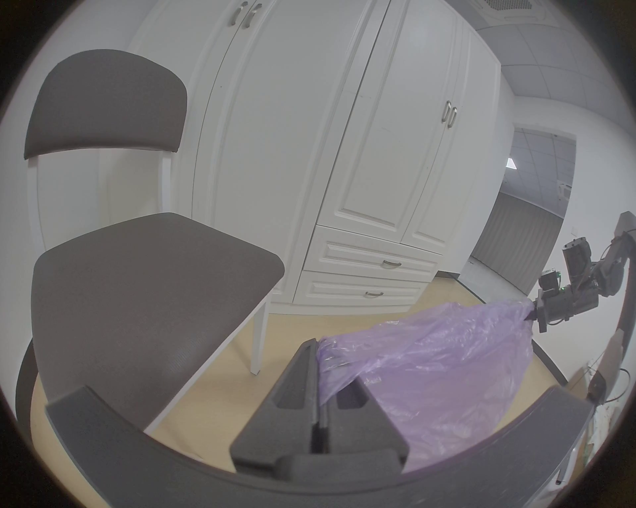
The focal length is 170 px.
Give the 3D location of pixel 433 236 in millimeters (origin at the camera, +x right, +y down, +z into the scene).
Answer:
(574, -90, 755)

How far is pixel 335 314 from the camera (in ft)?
2.765

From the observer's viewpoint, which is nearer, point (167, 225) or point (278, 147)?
point (167, 225)

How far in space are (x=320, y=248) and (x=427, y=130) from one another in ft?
2.036

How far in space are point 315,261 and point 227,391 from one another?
20.98 inches

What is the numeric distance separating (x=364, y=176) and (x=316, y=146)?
0.187 meters

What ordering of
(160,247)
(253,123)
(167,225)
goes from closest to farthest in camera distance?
(160,247) < (167,225) < (253,123)

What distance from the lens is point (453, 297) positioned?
1.481m

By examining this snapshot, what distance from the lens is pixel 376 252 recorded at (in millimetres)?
697

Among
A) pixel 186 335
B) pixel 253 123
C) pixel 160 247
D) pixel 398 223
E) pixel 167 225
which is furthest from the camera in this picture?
pixel 398 223

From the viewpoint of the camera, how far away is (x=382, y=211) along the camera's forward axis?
2.020 feet

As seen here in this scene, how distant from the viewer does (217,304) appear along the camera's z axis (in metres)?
0.172

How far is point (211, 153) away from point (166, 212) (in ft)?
0.667

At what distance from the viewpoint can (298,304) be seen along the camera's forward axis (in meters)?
0.745

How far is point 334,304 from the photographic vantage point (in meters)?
0.794

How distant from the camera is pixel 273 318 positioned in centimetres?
72.1

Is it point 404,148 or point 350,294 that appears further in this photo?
point 350,294

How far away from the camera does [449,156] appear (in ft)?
1.846

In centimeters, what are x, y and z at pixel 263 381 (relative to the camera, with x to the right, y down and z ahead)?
(-17.8, 41.2, 46.1)

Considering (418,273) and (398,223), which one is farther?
(418,273)

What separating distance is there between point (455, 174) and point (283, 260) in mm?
855

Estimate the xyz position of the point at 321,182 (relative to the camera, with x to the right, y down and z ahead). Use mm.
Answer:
(9, -226, 510)

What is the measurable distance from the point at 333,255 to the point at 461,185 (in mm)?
726
